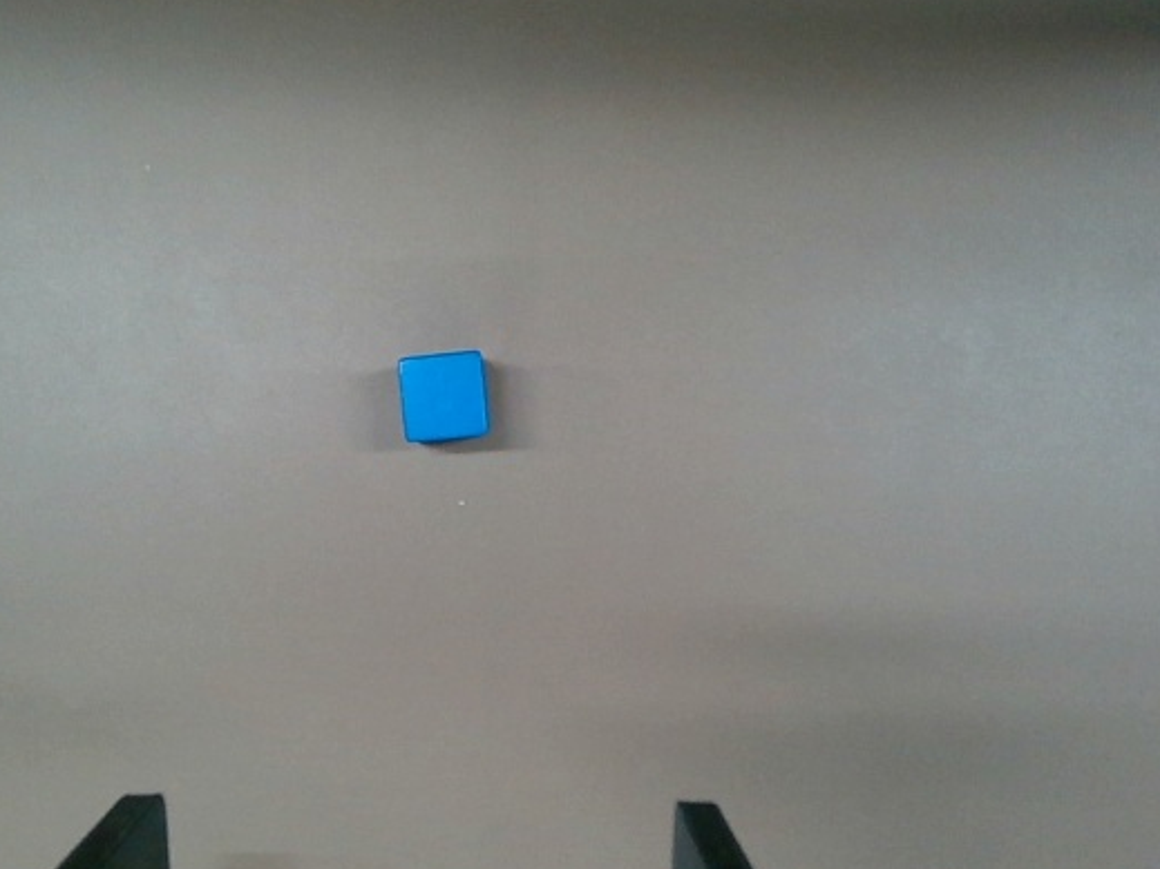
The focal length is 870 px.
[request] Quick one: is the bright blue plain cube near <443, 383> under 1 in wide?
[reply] no
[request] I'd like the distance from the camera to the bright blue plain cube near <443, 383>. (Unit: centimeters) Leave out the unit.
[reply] 50.5
